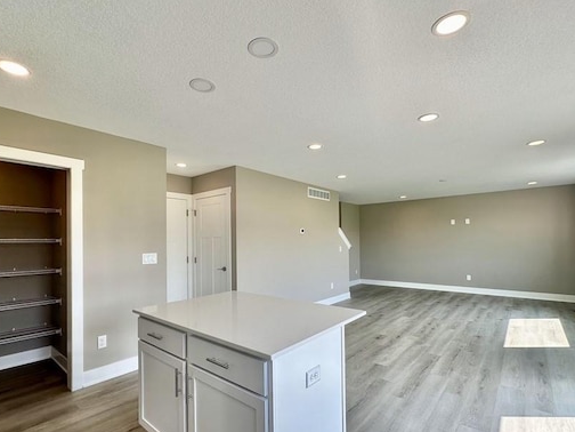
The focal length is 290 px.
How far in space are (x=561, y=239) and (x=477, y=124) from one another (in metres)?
5.50

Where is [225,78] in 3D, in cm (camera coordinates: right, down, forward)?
(-43, -92, 203)

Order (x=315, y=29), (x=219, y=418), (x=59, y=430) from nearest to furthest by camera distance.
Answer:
(x=219, y=418)
(x=315, y=29)
(x=59, y=430)

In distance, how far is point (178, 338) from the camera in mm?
1563

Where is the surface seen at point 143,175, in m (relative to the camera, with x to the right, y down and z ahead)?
(-1.61, -0.44, 3.22)

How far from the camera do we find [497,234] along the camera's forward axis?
7105 mm

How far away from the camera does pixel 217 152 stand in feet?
12.0

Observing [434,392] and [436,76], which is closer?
[436,76]

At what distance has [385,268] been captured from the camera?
859 centimetres

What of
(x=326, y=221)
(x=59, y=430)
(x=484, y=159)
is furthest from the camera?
(x=326, y=221)

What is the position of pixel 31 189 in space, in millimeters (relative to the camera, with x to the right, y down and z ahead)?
(-3043, -305, 3366)

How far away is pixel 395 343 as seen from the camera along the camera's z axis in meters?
3.76

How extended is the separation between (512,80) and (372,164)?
2.24 meters

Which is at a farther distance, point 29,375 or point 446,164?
point 446,164

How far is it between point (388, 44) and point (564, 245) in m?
7.20

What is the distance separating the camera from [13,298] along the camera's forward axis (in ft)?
10.1

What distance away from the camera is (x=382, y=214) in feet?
28.7

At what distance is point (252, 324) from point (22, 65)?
83.7 inches

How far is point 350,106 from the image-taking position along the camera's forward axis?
2.51 metres

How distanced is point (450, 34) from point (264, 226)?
3.48 metres

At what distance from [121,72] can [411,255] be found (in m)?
7.96

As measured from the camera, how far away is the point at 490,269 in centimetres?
714

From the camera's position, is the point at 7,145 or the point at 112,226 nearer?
the point at 7,145
